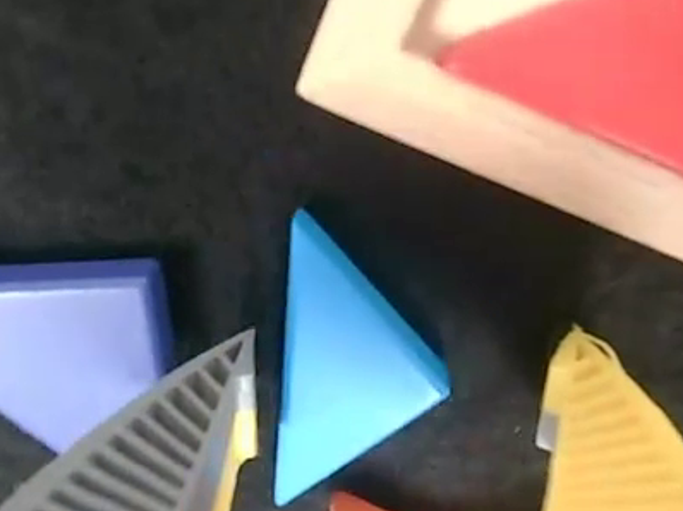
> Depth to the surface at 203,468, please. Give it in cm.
Maybe 9.9 centimeters.
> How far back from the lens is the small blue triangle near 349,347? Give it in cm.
That's 11.7 centimeters.
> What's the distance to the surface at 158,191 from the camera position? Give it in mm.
111 millimeters or so.
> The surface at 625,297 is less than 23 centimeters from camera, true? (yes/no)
Yes
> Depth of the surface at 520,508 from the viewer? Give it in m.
0.136 meters from the camera.
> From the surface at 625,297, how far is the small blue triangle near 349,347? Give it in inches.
Around 1.6 inches, point to point.
